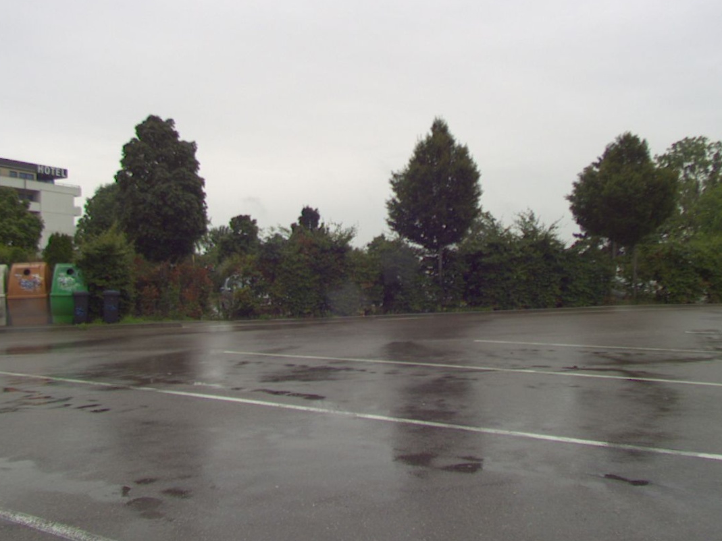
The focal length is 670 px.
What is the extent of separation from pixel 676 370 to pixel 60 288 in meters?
15.7

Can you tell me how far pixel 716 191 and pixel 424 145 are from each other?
3654 cm

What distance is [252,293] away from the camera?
71.2 ft

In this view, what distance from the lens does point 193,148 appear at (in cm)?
2465

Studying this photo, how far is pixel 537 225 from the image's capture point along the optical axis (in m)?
24.8

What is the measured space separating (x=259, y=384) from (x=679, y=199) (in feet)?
53.2

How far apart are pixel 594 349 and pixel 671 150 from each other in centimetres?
5528

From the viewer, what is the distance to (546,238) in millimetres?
23914

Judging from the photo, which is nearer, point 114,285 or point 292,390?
point 114,285

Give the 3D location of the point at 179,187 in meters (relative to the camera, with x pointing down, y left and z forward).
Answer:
(-2.79, 6.29, 23.08)

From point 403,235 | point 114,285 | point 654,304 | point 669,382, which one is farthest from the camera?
point 654,304

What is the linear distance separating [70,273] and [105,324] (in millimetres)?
2305

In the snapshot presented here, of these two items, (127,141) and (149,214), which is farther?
(127,141)

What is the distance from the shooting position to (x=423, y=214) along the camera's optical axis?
22.7m

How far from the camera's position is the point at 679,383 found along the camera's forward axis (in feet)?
28.4

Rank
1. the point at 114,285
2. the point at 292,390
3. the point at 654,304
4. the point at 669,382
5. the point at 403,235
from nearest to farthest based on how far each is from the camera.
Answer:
1. the point at 669,382
2. the point at 114,285
3. the point at 292,390
4. the point at 403,235
5. the point at 654,304

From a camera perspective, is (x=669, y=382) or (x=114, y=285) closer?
(x=669, y=382)

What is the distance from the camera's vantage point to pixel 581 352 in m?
11.9

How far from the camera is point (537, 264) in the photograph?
2371 cm

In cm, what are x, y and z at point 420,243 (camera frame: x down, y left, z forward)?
(-90, -204, 2335)

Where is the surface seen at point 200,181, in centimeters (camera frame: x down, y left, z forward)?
(-311, 577, 2409)

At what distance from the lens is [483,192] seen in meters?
23.3

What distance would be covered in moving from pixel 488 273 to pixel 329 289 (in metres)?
5.64
